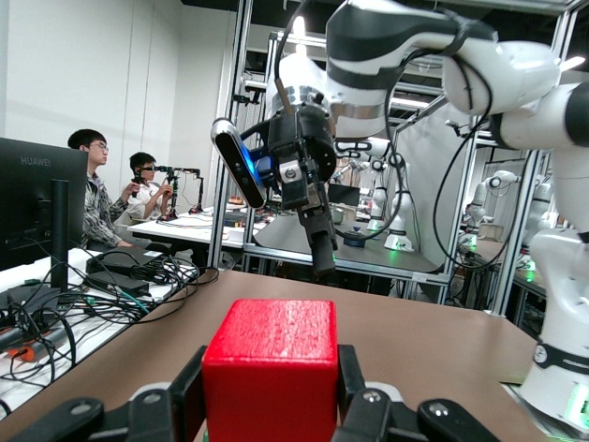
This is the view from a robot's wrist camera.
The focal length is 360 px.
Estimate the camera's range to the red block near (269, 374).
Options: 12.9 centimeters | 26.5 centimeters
12.9 centimeters
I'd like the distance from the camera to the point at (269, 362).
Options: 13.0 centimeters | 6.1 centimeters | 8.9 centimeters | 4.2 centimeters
13.0 centimeters
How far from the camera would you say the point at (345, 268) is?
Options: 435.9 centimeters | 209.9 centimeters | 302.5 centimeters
209.9 centimeters
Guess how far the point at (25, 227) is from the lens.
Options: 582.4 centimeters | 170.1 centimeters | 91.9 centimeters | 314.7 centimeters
91.9 centimeters
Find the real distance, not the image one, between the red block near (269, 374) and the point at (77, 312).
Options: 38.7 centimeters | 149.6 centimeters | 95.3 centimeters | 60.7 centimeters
95.3 centimeters
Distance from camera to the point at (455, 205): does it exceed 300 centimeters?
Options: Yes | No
No
